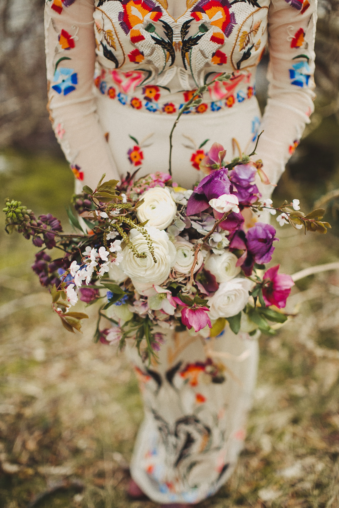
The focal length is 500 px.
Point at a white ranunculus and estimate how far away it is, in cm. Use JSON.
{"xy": [147, 264], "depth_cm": 66.1}
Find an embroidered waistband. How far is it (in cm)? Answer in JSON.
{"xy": [170, 105], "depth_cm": 83.1}
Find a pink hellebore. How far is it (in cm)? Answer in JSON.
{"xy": [277, 287], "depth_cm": 76.3}
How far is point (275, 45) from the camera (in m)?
0.814
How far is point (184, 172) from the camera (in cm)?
86.6
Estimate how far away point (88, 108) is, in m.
0.856
